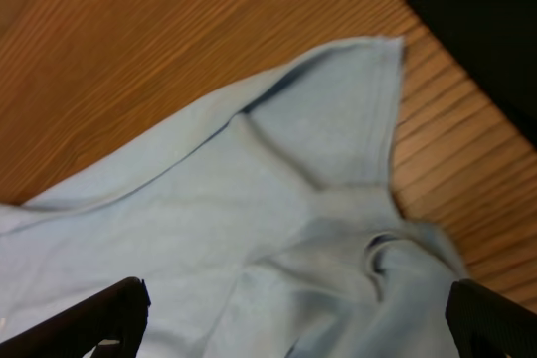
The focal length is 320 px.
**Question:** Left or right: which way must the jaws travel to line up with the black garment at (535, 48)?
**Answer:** Right.

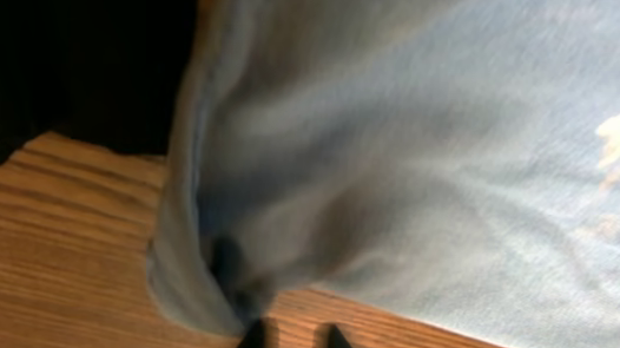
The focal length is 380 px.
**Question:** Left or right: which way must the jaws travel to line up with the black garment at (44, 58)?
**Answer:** Left.

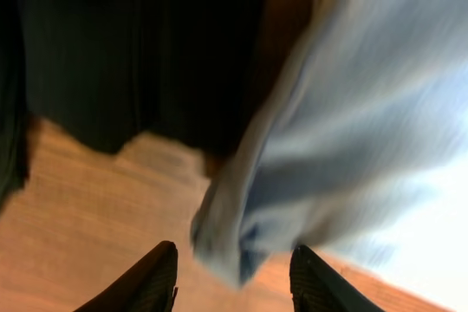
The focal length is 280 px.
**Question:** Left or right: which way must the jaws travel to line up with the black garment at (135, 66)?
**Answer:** Left.

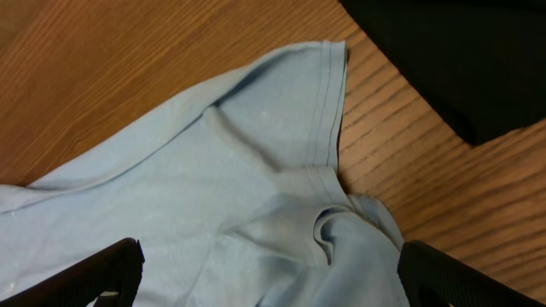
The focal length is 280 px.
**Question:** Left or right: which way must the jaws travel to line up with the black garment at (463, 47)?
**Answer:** Right.

